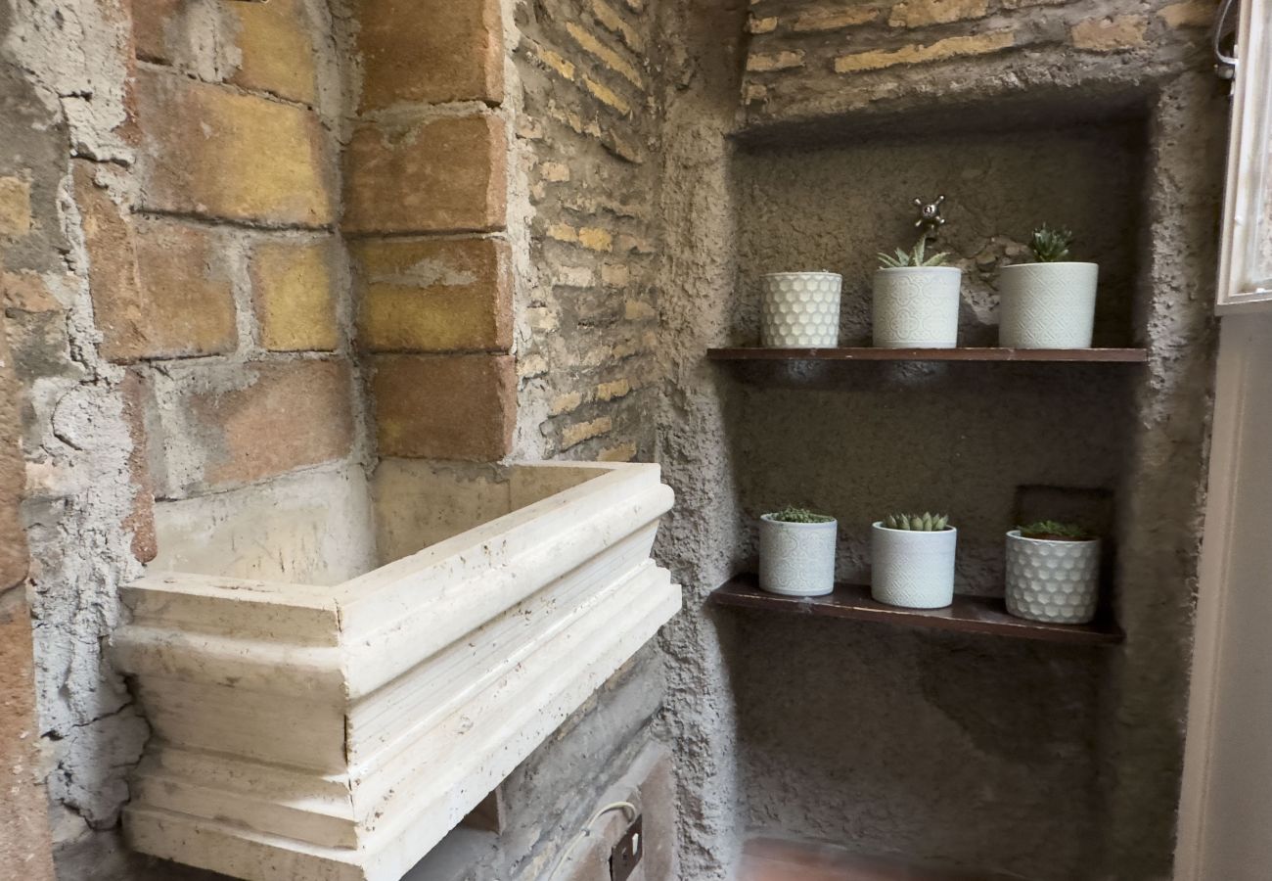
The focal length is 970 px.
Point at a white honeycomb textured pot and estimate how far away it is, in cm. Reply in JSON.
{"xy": [1052, 579], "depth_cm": 135.7}
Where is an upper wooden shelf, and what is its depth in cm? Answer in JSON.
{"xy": [936, 354], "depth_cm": 134.1}
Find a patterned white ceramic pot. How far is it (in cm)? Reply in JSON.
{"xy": [1047, 305], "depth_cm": 131.0}
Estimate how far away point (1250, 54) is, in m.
1.141
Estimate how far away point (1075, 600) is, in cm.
135.4
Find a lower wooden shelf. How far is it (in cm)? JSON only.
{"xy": [929, 619], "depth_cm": 139.5}
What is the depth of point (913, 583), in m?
1.419
